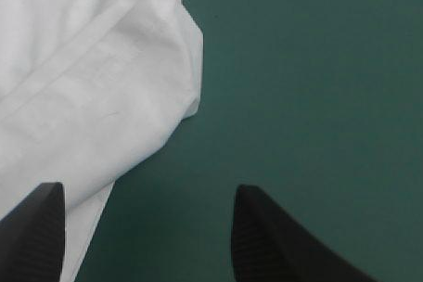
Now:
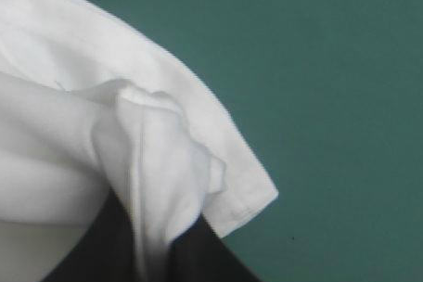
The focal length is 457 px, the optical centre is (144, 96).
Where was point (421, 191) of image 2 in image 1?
out of view
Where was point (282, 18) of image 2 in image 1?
out of view
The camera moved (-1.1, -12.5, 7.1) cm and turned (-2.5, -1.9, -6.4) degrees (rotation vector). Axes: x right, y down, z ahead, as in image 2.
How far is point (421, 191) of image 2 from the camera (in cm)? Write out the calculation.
Same point in image 1: out of view, so can't triangulate
Depth by eye ≈ 22.2 cm
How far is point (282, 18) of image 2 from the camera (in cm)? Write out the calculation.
Same point in image 1: out of view, so can't triangulate
Depth by eye ≈ 23.3 cm
